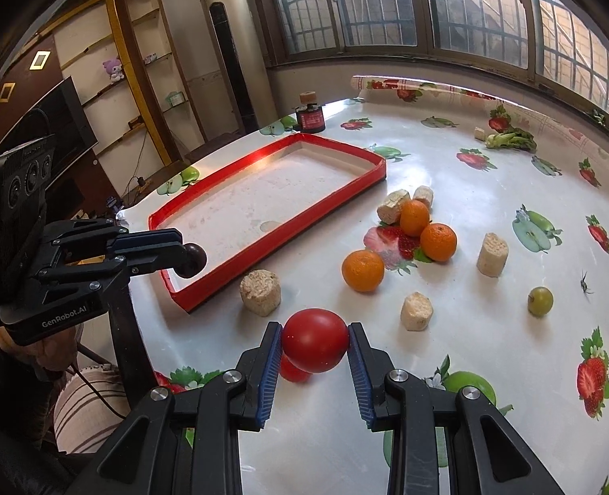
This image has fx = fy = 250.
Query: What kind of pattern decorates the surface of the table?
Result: The table surface is decorated with a printed pattern of fruit, including strawberries, on a white background.
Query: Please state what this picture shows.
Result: The picture shows robotic grippers handling small round items above a table on which a tray and assorted pieces of food are placed.
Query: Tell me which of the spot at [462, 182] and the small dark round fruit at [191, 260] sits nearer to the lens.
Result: small dark round fruit at [191, 260]
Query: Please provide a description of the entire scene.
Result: In an indoor room, a dark two-fingered gripper in the foreground holds a shiny red tomato-like item, while another gripper at the left holds a small dark round object. The table between them bears a white tray with a red rim, several oranges, pale cylindrical pieces, a small green round fruit and a dark bottle. Barred windows and wall shelves are visible in the background, and part of a seated person appears at the lower left.
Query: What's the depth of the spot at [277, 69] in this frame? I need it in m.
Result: 1.754
